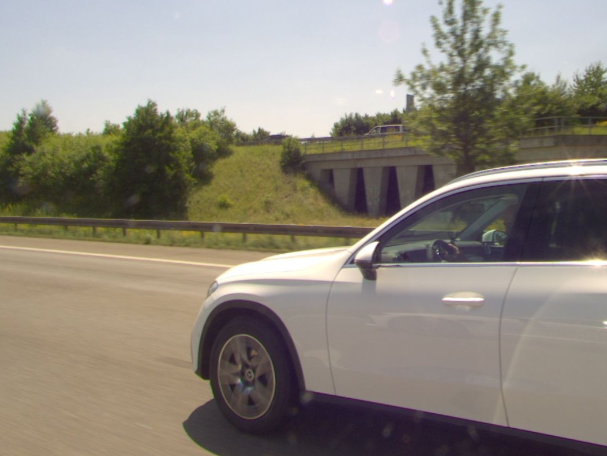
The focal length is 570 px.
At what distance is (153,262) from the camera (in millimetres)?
14471

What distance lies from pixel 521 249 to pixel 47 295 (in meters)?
8.68

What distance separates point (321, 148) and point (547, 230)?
4791 cm

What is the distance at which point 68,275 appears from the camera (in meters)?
12.4

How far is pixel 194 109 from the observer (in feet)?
174

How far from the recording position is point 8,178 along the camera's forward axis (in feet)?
156

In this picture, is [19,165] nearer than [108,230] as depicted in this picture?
No

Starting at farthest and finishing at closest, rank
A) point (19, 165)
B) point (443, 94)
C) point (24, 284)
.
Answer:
point (19, 165), point (443, 94), point (24, 284)

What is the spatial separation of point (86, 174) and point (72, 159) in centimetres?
164

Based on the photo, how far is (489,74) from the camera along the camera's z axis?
2050 centimetres

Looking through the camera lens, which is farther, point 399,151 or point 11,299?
point 399,151

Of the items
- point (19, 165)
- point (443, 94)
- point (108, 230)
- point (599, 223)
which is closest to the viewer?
point (599, 223)

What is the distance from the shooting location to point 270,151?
51.0m

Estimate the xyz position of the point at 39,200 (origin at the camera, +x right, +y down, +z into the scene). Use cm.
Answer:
(-1969, -210, 4664)

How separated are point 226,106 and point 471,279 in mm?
48509

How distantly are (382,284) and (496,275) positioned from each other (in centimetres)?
72

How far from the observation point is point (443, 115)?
20003 millimetres

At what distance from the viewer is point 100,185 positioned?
37879mm

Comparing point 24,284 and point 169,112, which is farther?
point 169,112

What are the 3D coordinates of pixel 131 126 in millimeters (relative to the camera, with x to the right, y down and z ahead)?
(-10332, -6053, 36604)

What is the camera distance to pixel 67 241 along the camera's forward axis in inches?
859

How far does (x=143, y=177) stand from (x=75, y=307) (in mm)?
28714

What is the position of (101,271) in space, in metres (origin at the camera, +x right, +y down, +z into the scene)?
(-4.19, 0.85, 12.90)
